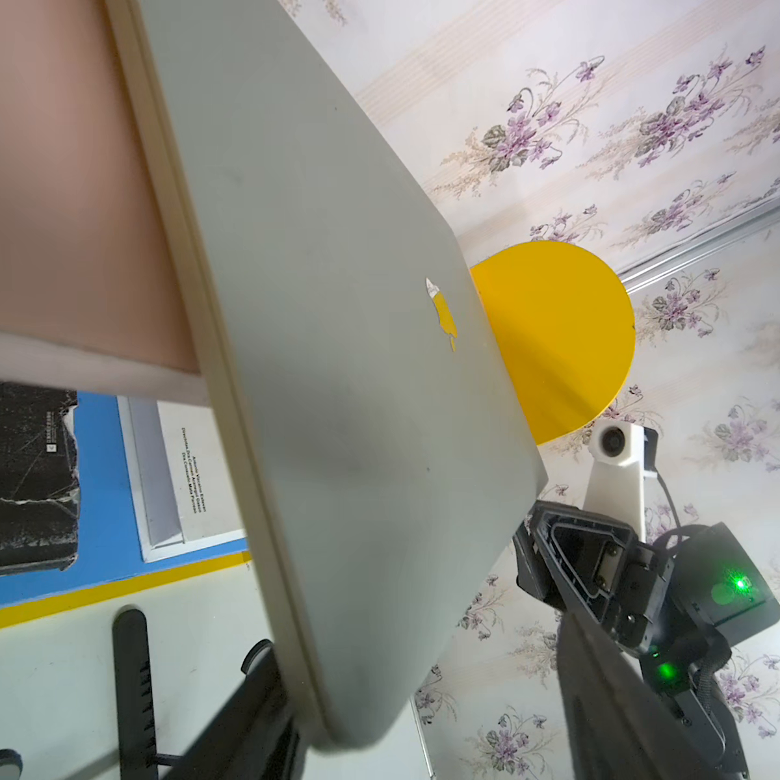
To be in line with the laptop, the fingertips should slide 0.015 m left.
Relative to my fingers, the white booklet is on my left.
In end-effector coordinates, the vertical delta from the gripper's pointing axis to the laptop is 0.015 m up.
